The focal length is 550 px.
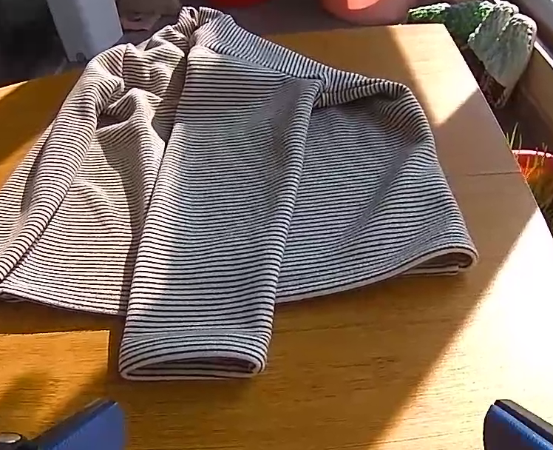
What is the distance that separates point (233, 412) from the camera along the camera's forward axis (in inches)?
11.19

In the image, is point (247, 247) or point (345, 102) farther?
point (345, 102)

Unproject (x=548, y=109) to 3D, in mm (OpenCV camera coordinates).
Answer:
(585, -261, 1086)

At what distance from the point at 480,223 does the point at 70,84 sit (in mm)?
448

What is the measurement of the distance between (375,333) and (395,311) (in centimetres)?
1.9

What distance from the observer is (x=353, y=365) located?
295mm

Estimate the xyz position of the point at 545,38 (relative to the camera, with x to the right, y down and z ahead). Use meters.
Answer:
(0.608, -0.440, 1.117)

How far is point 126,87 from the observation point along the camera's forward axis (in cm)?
50.1

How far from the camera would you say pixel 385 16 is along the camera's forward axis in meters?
1.598

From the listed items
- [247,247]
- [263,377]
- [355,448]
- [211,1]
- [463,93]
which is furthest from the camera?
[211,1]

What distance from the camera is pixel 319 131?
0.425 metres

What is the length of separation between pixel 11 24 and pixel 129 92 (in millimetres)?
1659

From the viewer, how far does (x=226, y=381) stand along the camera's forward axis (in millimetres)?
299

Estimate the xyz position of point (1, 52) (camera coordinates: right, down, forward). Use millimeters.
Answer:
(-892, -576, 1589)

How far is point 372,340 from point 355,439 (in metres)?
0.060

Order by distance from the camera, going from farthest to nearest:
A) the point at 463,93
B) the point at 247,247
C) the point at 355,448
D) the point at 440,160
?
the point at 463,93, the point at 440,160, the point at 247,247, the point at 355,448

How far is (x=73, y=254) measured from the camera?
0.373 metres

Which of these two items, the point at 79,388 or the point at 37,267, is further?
the point at 37,267

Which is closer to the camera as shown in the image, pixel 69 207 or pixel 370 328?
pixel 370 328

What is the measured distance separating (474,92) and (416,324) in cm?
25.7

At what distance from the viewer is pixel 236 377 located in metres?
0.296

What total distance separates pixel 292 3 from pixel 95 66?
1.444 metres

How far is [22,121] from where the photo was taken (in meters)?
0.533
